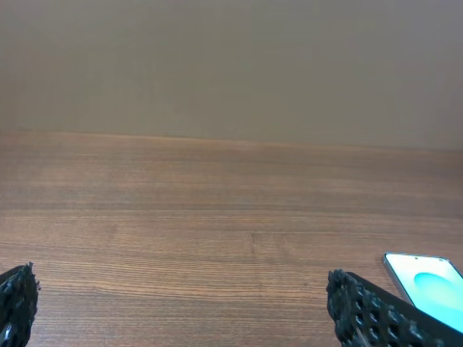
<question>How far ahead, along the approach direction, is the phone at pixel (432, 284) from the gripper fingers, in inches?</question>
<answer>Something like 6.5 in.</answer>
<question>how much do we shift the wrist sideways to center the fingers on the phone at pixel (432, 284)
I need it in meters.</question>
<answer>Roughly 0.249 m to the right.</answer>
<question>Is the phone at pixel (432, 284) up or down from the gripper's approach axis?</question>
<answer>Shift down.</answer>
